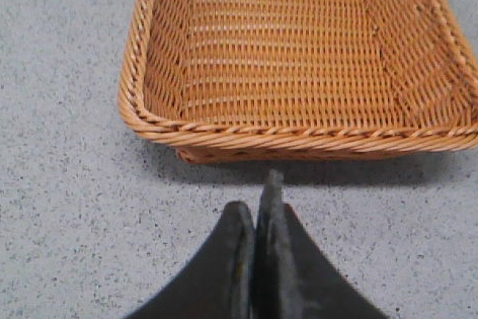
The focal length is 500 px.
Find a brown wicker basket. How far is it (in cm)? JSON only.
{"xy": [295, 33], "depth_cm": 44.2}
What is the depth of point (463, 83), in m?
0.35
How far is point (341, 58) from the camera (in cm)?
42.3
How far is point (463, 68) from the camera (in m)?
0.35
